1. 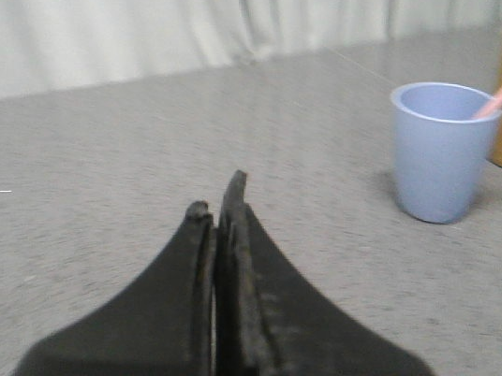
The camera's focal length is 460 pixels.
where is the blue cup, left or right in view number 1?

right

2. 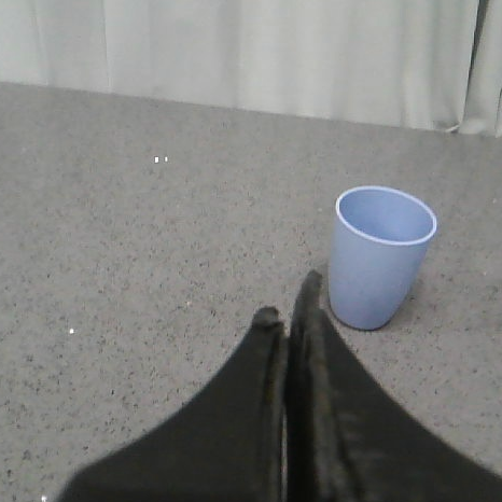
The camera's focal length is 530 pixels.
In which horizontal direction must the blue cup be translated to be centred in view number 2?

left

